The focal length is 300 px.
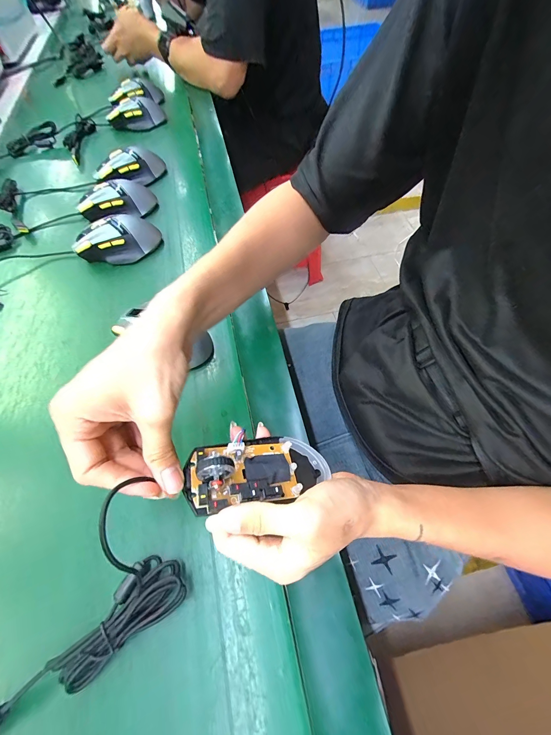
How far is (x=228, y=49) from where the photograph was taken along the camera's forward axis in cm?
64.2

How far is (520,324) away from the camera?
0.237m

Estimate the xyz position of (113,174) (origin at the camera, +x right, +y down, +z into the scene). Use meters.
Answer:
(-0.267, -0.318, 0.487)

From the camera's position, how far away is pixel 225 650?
0.218 meters

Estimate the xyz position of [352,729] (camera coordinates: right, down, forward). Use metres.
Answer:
(0.052, 0.242, 0.197)

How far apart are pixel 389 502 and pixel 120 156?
2.036 ft

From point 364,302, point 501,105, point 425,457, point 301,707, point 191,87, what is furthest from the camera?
point 191,87

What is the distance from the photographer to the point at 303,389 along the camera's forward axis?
0.447m

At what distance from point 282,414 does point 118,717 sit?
248mm

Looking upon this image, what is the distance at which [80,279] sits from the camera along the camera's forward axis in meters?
0.421

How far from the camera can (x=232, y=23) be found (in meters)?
0.627

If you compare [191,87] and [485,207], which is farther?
[191,87]

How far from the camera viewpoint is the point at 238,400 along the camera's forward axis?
1.072 feet

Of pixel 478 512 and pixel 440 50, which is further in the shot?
pixel 478 512

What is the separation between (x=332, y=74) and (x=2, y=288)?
1891 mm

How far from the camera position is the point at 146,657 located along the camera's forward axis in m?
0.221

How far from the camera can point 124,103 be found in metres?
0.594

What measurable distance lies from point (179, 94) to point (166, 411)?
2.761ft

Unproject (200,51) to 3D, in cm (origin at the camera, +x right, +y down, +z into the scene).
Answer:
(-16.5, -69.6, 65.1)

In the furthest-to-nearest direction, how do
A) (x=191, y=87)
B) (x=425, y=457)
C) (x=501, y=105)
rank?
(x=191, y=87), (x=425, y=457), (x=501, y=105)

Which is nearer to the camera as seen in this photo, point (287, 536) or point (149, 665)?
point (287, 536)

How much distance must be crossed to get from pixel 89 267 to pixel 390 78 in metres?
0.420

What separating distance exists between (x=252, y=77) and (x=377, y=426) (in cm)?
87.4
